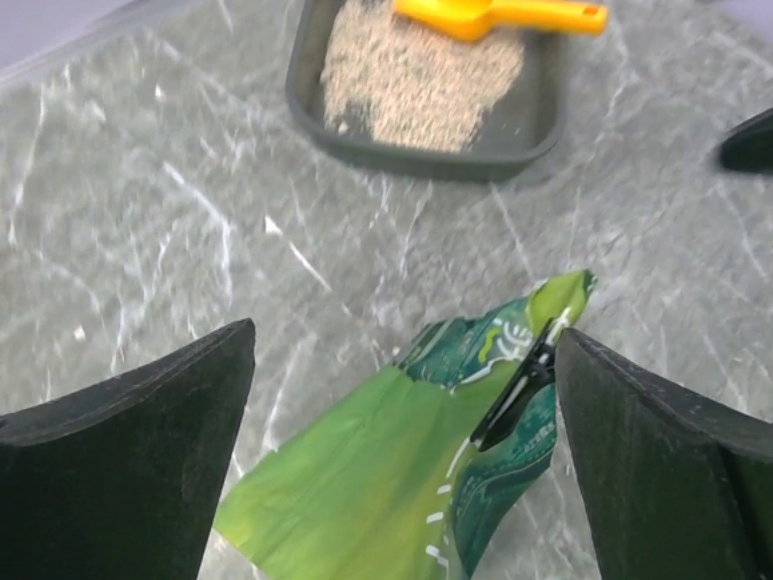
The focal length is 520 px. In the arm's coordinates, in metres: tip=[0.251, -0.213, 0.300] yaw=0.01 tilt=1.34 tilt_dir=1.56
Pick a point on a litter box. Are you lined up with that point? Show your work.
Litter box: at (524, 123)
Spot straight below the gripper: (390, 427)
Error right in the picture ≈ 0.128 m
Error up in the picture ≈ 0.331 m
Picture right, in the arm's axes = (cos(yaw), sin(yaw)) = (cos(0.01), sin(0.01)) = (1.000, 0.010)
Picture up, in the arm's axes = (-sin(yaw), cos(yaw)) = (-0.010, 1.000)
Move = error right · picture right + error up · picture up = 0.128 · (1.000, 0.010) + 0.331 · (-0.010, 1.000) = (0.125, 0.332) m
New position = tip + move = (0.251, -0.213) + (0.125, 0.332) = (0.376, 0.119) m
Distance to move = √(0.125² + 0.332²) = 0.355 m
Lined up (within 0.02 m)? 0.355 ≥ 0.02, so no
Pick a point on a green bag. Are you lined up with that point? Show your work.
Green bag: at (381, 497)
Spot straight below the gripper: (390, 427)
Error right in the picture ≈ -0.004 m
Error up in the picture ≈ -0.036 m
Picture right, in the arm's axes = (cos(yaw), sin(yaw)) = (cos(0.01), sin(0.01)) = (1.000, 0.010)
Picture up, in the arm's axes = (-sin(yaw), cos(yaw)) = (-0.010, 1.000)
Move = error right · picture right + error up · picture up = -0.004 · (1.000, 0.010) + (-0.036) · (-0.010, 1.000) = (-0.004, -0.036) m
New position = tip + move = (0.251, -0.213) + (-0.004, -0.036) = (0.247, -0.249) m
Distance to move = √((-0.004)² + (-0.036)²) = 0.036 m
Lined up (within 0.02 m)? 0.036 ≥ 0.02, so no
